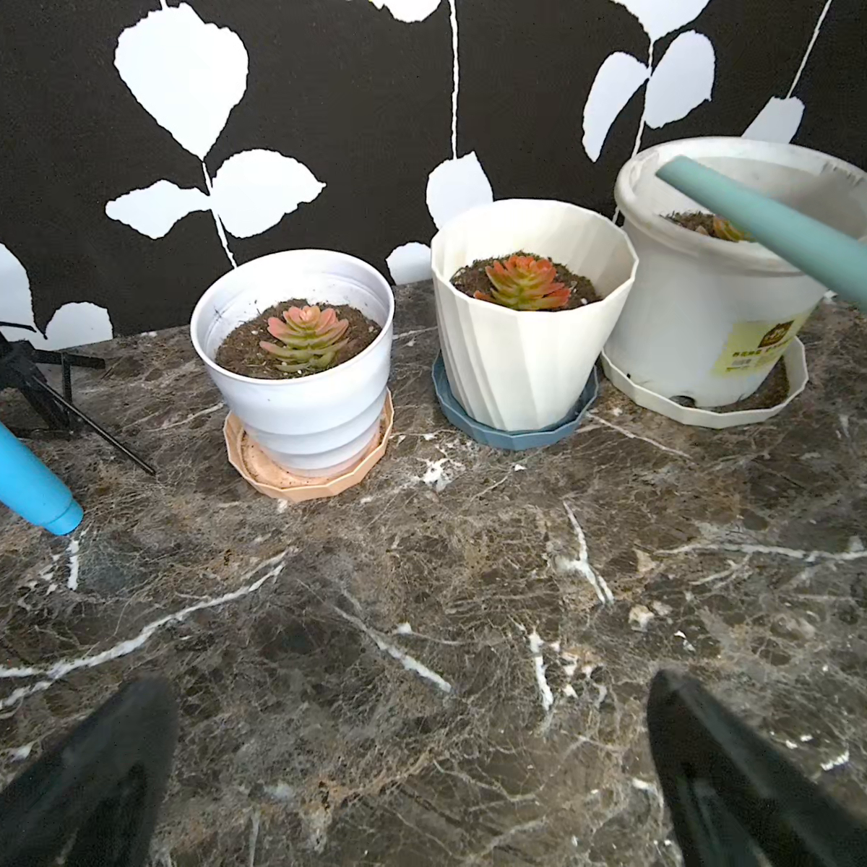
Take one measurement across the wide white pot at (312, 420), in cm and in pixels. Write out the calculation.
Physical size: about 14.7 cm
Opposite edges: (278, 464), (298, 250)
Size in the image = sqrt((298 - 278)^2 + (464 - 250)^2) = 215 px
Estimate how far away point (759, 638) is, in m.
0.284
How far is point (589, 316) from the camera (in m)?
0.294
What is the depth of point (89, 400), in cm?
44.9
